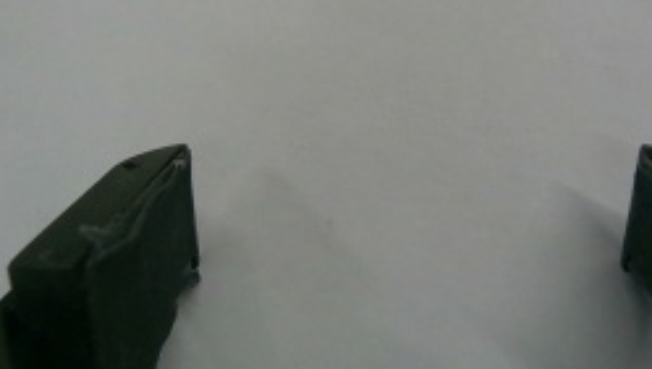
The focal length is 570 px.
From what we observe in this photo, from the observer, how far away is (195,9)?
0.490 feet

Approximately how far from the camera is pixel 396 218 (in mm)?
126

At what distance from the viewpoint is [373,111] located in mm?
137

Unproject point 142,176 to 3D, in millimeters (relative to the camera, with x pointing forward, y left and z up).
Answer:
(84, 26, 1)

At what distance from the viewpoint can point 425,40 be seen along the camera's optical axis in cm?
14.5

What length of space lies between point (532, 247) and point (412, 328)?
0.033 meters

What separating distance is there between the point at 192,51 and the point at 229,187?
0.038 metres

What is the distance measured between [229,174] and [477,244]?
0.191 feet

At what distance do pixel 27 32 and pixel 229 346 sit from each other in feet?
0.320

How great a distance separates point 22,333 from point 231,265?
0.179ft

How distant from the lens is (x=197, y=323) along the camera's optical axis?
0.118 metres

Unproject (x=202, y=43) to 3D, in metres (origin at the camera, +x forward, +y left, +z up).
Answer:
(0.145, 0.031, 0.036)

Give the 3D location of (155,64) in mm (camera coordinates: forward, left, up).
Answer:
(142, 42, 30)

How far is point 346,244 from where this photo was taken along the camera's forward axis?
125 millimetres

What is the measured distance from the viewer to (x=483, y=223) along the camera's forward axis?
4.94 inches

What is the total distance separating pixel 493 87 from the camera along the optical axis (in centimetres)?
13.9

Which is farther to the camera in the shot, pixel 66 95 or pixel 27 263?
pixel 66 95

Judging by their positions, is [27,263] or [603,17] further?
[603,17]

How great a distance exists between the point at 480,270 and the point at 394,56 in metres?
0.058

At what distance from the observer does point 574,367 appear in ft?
0.373
